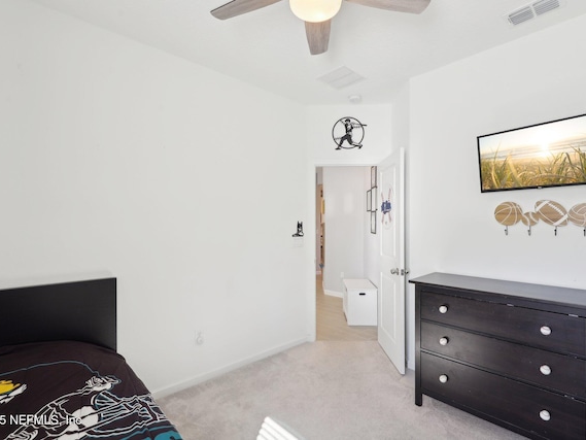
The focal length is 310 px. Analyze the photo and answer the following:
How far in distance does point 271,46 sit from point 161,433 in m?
2.55

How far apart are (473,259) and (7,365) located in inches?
123

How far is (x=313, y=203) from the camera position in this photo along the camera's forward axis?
3.73m

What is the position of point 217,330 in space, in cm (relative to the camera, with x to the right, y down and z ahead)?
(-70, 102, 290)

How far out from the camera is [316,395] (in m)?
2.54

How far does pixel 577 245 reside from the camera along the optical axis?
2078 millimetres

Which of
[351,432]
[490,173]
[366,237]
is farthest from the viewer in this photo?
[366,237]

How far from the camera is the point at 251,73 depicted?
2.95 metres

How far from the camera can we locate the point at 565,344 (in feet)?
5.76

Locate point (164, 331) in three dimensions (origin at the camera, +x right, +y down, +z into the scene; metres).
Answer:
(-1.05, 0.91, 2.56)

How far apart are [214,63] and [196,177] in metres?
1.03

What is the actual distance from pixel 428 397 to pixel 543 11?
2.86 m

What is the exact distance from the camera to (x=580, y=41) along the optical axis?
82.2 inches

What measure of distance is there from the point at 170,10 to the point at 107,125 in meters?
0.91

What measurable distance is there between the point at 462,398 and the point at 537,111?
2124 mm

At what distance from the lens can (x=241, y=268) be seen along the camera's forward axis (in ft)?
10.2

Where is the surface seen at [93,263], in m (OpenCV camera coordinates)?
(-1.42, 0.31, 2.23)

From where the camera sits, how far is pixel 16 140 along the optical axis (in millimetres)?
1966

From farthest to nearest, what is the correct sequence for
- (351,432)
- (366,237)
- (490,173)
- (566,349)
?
(366,237), (490,173), (351,432), (566,349)

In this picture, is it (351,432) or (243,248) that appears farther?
(243,248)

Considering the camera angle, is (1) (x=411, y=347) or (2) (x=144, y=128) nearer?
(2) (x=144, y=128)

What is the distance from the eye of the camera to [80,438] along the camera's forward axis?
1.09 meters

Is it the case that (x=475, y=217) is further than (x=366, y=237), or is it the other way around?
(x=366, y=237)
